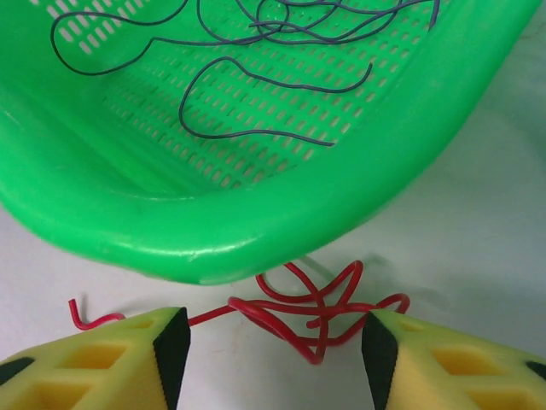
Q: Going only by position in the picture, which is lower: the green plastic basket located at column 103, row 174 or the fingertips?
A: the fingertips
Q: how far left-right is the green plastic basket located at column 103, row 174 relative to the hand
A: 4.0 cm left
